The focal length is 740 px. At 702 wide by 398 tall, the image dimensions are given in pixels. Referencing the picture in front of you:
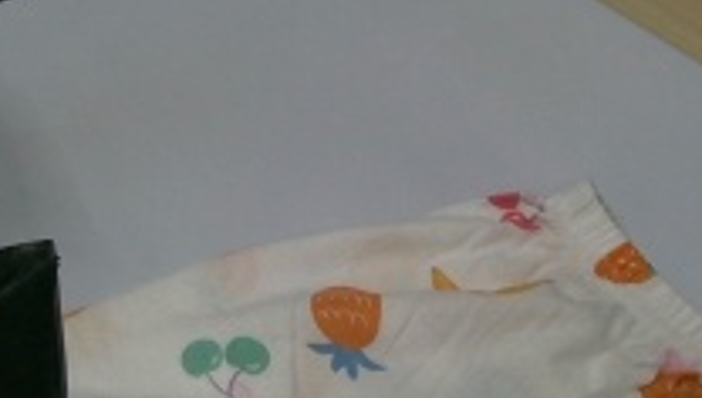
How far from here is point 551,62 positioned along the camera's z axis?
1.185 ft

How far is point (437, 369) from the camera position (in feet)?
0.833

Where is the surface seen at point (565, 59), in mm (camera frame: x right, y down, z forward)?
(105, -69, 362)

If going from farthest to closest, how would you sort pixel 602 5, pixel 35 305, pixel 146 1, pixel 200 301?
pixel 146 1, pixel 602 5, pixel 200 301, pixel 35 305

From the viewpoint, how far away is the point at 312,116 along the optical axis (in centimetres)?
34.9

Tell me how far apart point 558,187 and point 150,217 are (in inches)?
6.84

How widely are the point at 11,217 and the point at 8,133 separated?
59mm

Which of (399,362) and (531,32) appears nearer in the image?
(399,362)

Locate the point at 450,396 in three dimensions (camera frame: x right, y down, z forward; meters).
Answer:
(0.034, 0.067, 0.246)

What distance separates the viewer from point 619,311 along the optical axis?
0.834 feet

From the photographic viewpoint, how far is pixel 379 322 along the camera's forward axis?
0.261 m

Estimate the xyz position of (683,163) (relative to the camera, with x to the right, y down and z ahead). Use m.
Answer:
(0.140, -0.015, 0.310)

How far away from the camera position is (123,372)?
0.263m

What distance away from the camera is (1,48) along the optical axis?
0.408m

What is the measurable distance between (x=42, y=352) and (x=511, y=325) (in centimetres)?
19.8

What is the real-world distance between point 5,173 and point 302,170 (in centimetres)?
14.0

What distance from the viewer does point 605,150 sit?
0.318 m

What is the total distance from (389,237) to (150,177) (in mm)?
117

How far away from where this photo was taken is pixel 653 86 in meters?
0.343

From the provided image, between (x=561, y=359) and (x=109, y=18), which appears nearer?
(x=561, y=359)

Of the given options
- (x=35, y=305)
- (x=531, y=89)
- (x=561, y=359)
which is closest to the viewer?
(x=35, y=305)

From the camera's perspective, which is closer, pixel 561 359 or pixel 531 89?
pixel 561 359

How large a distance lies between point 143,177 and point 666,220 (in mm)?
224
